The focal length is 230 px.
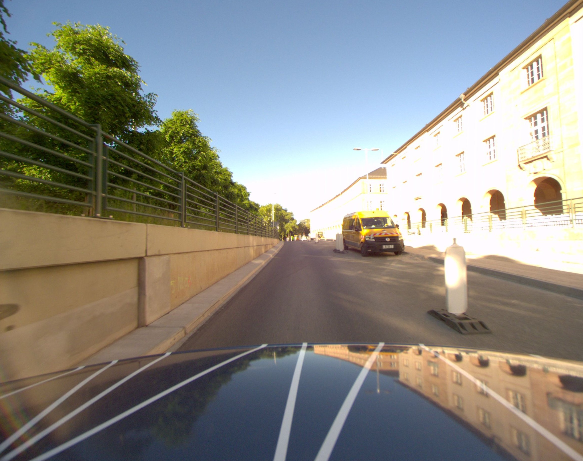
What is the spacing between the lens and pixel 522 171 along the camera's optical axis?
1517 centimetres

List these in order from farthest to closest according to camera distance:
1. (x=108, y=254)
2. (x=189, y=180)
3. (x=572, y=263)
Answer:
(x=189, y=180) → (x=572, y=263) → (x=108, y=254)

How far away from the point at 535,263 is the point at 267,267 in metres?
11.5

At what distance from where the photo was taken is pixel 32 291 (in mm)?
2287

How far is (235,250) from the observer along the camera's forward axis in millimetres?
8157

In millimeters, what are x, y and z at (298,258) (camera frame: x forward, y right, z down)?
(13121, 450, 1592)

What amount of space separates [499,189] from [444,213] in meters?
12.0

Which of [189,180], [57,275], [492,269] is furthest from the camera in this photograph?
[189,180]

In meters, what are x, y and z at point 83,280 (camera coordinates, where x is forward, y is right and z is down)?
(2.77, -2.36, 0.58)

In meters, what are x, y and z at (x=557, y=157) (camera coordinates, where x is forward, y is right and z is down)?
(12.99, 16.53, -4.50)

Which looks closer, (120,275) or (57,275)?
(57,275)

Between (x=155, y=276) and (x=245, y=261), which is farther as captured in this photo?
(x=245, y=261)

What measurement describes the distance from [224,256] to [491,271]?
26.7 ft

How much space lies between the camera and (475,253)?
42.2 ft

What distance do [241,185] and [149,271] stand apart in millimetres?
44390

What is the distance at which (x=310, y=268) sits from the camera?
9262 mm

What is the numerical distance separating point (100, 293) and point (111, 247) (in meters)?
0.57

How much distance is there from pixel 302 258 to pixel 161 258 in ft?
31.3

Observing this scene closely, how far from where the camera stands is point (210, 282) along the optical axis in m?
6.02

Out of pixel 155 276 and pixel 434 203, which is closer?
pixel 155 276

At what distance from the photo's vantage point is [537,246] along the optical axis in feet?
32.7

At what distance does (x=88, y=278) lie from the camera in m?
2.76

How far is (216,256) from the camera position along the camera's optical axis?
6.49 meters
